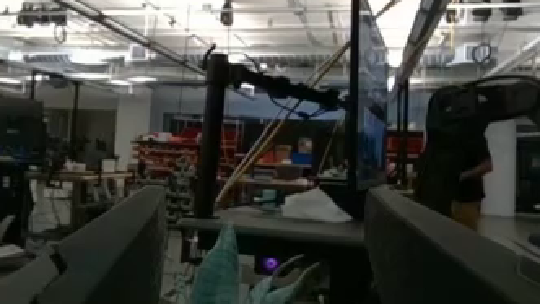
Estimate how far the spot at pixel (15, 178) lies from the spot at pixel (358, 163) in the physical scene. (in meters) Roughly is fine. 3.9 metres
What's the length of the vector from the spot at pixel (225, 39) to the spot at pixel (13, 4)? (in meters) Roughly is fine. 2.2 metres
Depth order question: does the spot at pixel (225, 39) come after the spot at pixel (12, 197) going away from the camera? yes
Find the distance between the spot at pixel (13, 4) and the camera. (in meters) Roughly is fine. 5.0 metres
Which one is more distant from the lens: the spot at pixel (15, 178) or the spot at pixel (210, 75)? the spot at pixel (15, 178)
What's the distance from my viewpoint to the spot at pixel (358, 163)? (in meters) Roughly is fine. 1.0 metres
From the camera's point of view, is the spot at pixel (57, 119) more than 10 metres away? no
